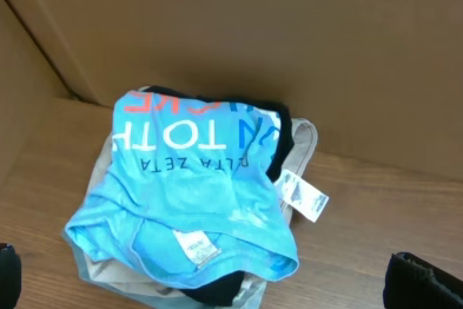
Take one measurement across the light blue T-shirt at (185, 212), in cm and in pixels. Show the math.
True size ≈ 20.0 cm
Edge pixels: (176, 286), (199, 100)
Size in pixels = √((199 - 176)² + (286 - 100)²) = 187 px
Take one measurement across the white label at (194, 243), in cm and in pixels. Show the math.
True size ≈ 3.5 cm
Edge pixels: (185, 232), (209, 260)
Size in pixels = √((209 - 185)² + (260 - 232)²) = 37 px
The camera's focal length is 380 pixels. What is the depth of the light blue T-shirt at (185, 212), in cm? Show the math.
Distance = focal length × true size / size in pixels = 380 × 20.0 / 187 = 40.6 cm
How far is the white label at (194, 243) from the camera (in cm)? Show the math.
Distance = focal length × true size / size in pixels = 380 × 3.5 / 37 = 35.9 cm
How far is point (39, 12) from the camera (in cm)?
47.7
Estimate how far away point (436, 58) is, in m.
0.36
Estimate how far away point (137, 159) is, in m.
0.43
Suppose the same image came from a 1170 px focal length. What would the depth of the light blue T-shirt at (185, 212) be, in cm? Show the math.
Distance = focal length × true size / size in pixels = 1170 × 20.0 / 187 = 125.1 cm
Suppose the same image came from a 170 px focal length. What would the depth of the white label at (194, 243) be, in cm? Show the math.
Distance = focal length × true size / size in pixels = 170 × 3.5 / 37 = 16.1 cm
